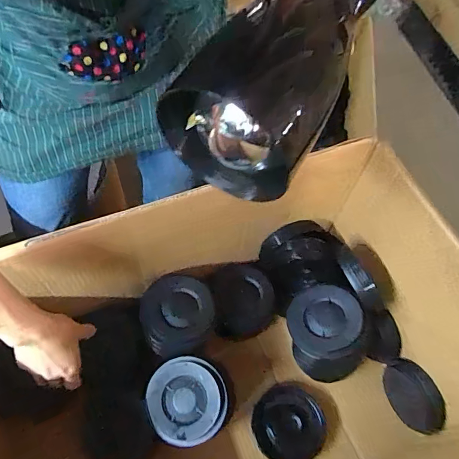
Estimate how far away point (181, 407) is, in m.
0.596
